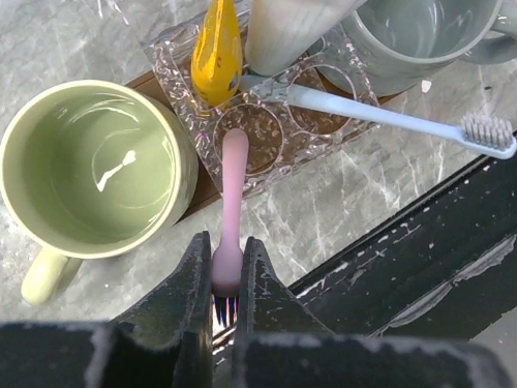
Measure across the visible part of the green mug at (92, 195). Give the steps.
Actual size ≈ 8.8 cm
Endpoints: (34, 98), (126, 250)
Apparent size = √((126 - 34)² + (250 - 98)²) = 178 px
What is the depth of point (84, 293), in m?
0.34
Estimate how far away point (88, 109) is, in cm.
27.6
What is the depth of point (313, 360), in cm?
3.2
